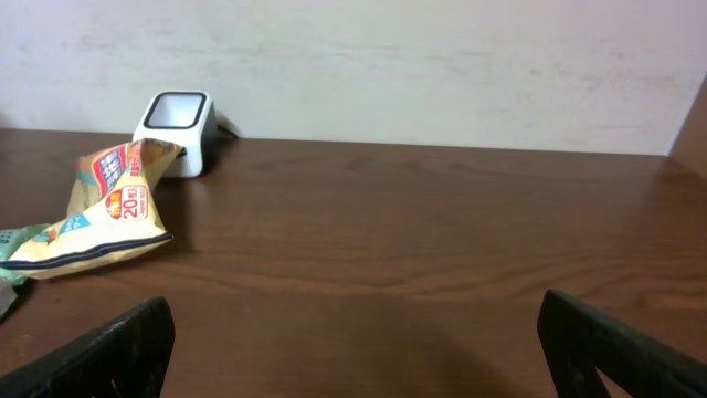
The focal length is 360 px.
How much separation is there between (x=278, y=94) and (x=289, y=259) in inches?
12.59

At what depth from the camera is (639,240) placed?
40.1 cm

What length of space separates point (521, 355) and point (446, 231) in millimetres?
158

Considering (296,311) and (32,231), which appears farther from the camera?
(32,231)

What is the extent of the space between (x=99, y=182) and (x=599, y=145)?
73.3cm

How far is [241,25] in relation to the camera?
0.525 meters

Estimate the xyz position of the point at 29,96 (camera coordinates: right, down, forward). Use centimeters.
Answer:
(-52.8, -16.5, 58.4)

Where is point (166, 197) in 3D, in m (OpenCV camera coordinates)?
(-0.231, 0.000, 0.447)

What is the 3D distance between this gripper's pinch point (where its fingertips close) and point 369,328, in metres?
0.207

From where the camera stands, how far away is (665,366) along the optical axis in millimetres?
59

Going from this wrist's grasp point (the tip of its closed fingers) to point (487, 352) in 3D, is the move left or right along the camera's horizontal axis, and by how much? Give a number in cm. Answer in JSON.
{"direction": "right", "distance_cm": 10.5}

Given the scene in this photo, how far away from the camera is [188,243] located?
37.1cm

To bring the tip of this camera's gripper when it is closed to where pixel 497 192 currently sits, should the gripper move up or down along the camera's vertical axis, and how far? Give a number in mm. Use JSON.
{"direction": "up", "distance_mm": 41}

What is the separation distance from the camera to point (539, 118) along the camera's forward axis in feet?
1.928

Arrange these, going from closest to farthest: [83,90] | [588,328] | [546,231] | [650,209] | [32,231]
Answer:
[588,328], [32,231], [546,231], [650,209], [83,90]

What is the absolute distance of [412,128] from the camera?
1.969 ft

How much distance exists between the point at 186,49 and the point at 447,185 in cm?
44.0

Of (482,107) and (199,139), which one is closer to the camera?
(199,139)

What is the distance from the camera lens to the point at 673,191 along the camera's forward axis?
1.641 feet

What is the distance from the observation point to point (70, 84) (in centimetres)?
57.3

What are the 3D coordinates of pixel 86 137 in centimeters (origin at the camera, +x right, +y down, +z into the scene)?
(-44.4, -10.1, 59.8)

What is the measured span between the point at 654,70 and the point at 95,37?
0.855m

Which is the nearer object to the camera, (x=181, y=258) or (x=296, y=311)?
(x=296, y=311)

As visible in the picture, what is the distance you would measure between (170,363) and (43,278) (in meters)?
0.153

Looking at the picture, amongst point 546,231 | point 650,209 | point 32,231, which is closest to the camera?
point 32,231

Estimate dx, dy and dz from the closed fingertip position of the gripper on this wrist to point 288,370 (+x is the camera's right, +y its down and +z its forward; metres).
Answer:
(-0.044, 0.089, 0.161)

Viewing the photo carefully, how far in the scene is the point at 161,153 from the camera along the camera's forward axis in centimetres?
40.9
